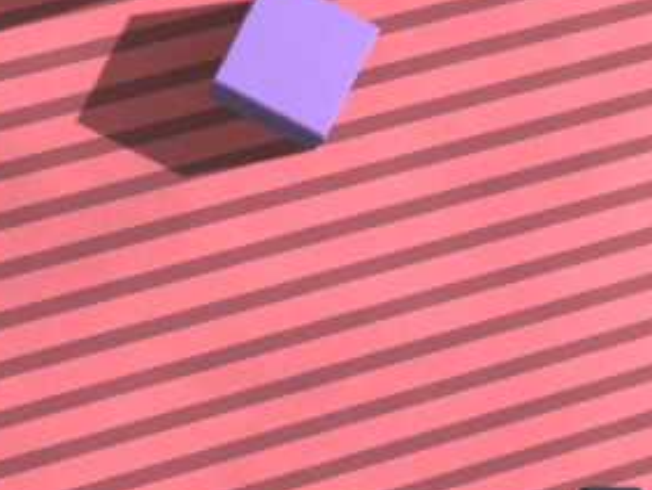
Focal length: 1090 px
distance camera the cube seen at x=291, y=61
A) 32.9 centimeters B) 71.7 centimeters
A
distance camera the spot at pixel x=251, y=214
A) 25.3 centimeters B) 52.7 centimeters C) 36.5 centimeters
C
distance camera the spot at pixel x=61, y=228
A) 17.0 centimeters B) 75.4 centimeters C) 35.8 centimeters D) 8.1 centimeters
C
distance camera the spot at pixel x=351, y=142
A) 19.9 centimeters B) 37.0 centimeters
B
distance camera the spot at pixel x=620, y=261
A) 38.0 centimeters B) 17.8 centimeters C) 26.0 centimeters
A
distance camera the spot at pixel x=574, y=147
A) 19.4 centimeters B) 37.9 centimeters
B
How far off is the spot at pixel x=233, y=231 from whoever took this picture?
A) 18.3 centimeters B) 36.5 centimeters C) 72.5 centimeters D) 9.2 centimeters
B
